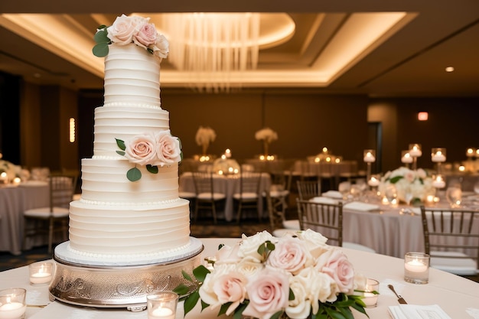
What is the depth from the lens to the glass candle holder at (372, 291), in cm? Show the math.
Edge pixels: (373, 278), (368, 308)
Actual size across the view ≈ 10.2 cm
Size in the image = √((373 − 368)² + (308 − 278)²) = 30 px
Focal length ≈ 410 px
Distance from the camera = focal length × actual size / size in the image = 410 × 10.2 / 30 = 139.4 cm
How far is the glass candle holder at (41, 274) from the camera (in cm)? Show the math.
Edge pixels: (28, 272), (53, 272)
Actual size across the view ≈ 10.4 cm
Size in the image = 53 − 28 = 25 px
Distance from the camera = focal length × actual size / size in the image = 410 × 10.4 / 25 = 170.6 cm
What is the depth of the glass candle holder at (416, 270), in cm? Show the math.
Edge pixels: (416, 252), (416, 284)
Actual size across the view ≈ 13.3 cm
Size in the image = 284 − 252 = 32 px
Distance from the camera = focal length × actual size / size in the image = 410 × 13.3 / 32 = 170.4 cm
